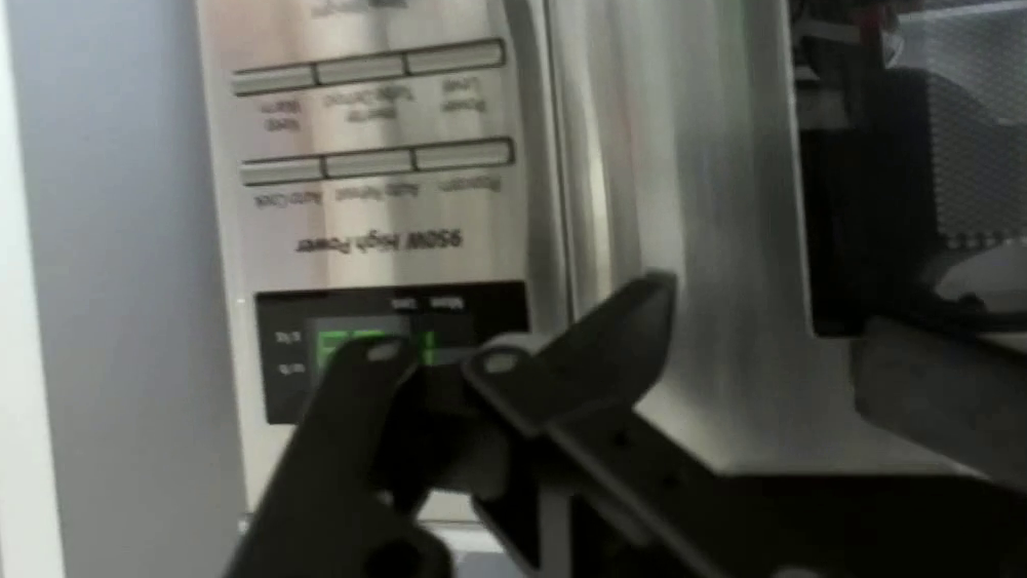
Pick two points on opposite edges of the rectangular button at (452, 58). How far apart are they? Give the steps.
Real span ≈ 2.2 cm
Opposite edges: (407, 64), (503, 52)
Apparent span = sqrt((503 - 407)^2 + (64 - 52)^2) = 97 px
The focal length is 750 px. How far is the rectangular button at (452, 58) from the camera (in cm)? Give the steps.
Depth = focal length * real span / apparent span = 750 * 2.2 / 97 = 17.0 cm
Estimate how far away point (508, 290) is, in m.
0.161
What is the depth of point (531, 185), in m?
0.159
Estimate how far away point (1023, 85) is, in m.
0.137
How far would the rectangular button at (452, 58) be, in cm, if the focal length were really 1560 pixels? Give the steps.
Depth = focal length * real span / apparent span = 1560 * 2.2 / 97 = 35.4 cm
